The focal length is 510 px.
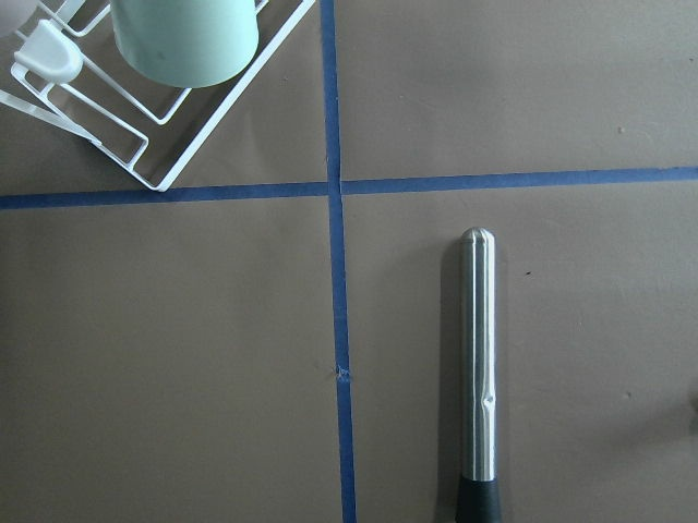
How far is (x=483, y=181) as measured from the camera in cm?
36.0

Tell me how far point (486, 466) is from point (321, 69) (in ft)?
0.983

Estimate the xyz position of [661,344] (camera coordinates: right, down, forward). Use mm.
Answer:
(225, 58, 365)

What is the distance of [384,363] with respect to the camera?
0.362 meters

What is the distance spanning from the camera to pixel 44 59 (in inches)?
8.01

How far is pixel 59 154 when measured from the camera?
35.4 cm

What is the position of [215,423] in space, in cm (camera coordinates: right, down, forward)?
(-9.5, 11.3, 36.1)

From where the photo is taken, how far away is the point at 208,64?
0.840ft

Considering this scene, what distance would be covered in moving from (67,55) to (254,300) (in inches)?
7.73

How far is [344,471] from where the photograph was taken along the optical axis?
1.192 feet

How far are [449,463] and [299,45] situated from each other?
316mm

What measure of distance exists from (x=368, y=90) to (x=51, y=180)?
230 mm

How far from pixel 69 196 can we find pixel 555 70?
0.353m

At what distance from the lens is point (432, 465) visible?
0.365 m

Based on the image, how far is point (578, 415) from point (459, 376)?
0.299 feet

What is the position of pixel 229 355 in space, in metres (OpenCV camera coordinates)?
(-0.085, 0.065, 0.360)

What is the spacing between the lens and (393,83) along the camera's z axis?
0.356 m

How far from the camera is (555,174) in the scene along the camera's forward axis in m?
0.360
